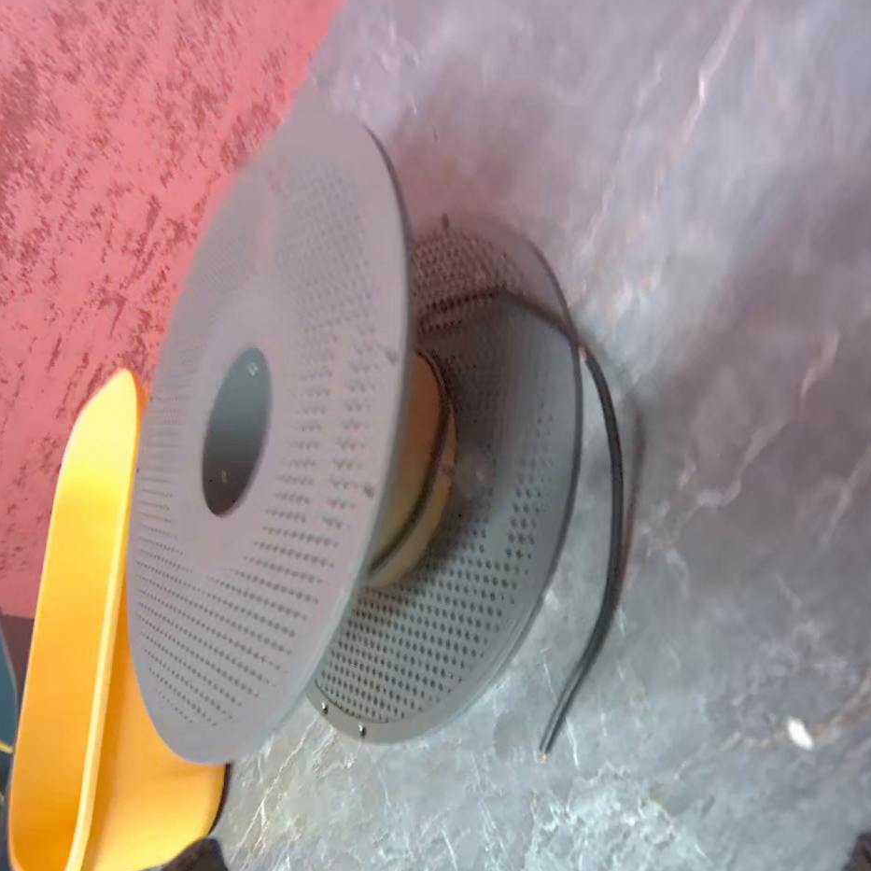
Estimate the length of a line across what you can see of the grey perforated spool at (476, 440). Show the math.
Real size ≈ 16.9 cm
Edges: (410, 736), (522, 241)
Size in pixels = √((522 - 410)² + (736 - 241)²) = 508 px
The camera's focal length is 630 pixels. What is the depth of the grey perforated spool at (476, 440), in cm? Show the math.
Distance from the camera = focal length · real size / size in pixels = 630 · 16.9 / 508 = 21.0 cm
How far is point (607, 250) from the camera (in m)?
0.196
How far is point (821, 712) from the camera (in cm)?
13.4
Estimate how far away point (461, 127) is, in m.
0.263
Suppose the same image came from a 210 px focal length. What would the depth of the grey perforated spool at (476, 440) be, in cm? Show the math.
Distance from the camera = focal length · real size / size in pixels = 210 · 16.9 / 508 = 7.0 cm
